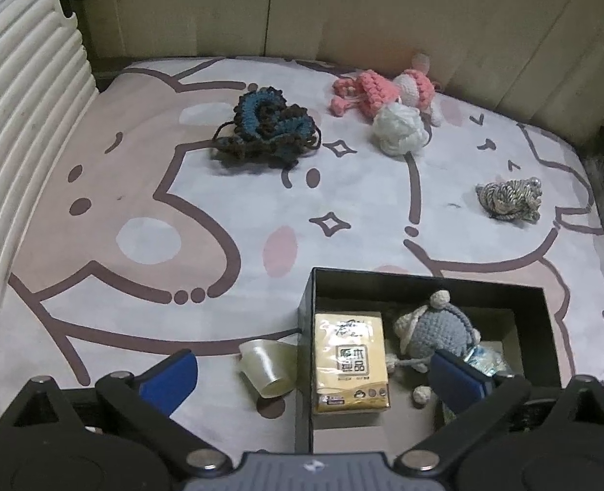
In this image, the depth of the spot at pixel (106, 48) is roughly 40.3 cm.
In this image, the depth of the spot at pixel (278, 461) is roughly 5.9 cm.
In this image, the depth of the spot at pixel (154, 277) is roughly 28.5 cm.
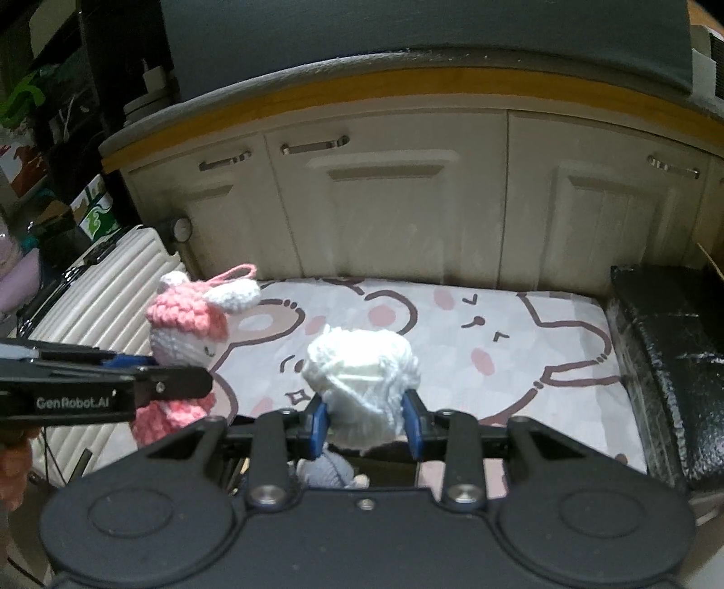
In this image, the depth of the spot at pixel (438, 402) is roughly 38.7 cm.
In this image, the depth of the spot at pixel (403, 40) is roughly 28.3 cm.
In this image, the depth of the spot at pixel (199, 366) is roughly 17.2 cm.
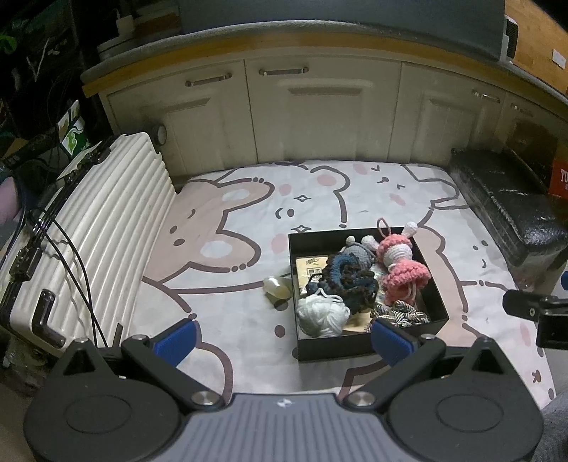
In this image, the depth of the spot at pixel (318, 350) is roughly 30.8 cm.
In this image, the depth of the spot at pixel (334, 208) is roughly 53.4 cm.
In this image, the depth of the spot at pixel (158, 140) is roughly 52.2 cm.
